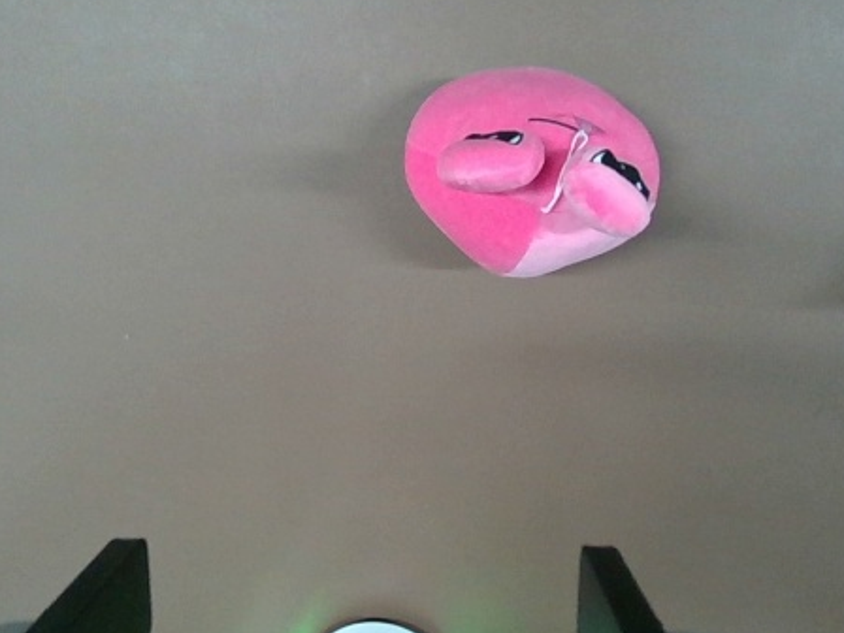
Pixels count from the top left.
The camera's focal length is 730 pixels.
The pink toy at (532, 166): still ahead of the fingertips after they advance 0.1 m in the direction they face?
Yes.
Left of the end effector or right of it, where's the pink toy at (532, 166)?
right
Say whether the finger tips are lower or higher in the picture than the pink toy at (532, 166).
Lower.
